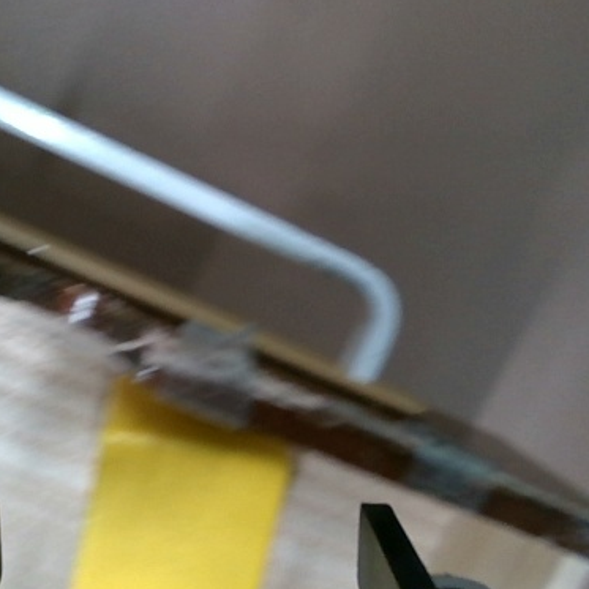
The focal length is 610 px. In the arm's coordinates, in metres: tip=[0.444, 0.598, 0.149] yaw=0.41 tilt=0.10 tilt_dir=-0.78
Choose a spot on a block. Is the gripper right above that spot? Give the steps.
Block: pixel (180, 525)
Going straight down, the gripper lands at: (186, 518)
Offset right in the picture ~ -0.002 m
Offset up in the picture ~ 0.000 m
Picture right, in the arm's axes = (cos(yaw), sin(yaw)) = (cos(0.41), sin(0.41)) = (0.917, 0.399)
Picture up, in the arm's axes = (-sin(yaw), cos(yaw)) = (-0.399, 0.917)
Move = offset right * picture right + offset up * picture up = -0.002 * (0.917, 0.399) + 0.000 * (-0.399, 0.917) = (-0.002, -0.001) m
Target = tip + move = (0.444, 0.598) + (-0.002, -0.001) = (0.442, 0.597) m
Length of the move = sqrt((-0.002)**2 + (-0.001)**2) = 0.002 m
Lined up (within 0.02 m)? 0.002 < 0.02, so yes
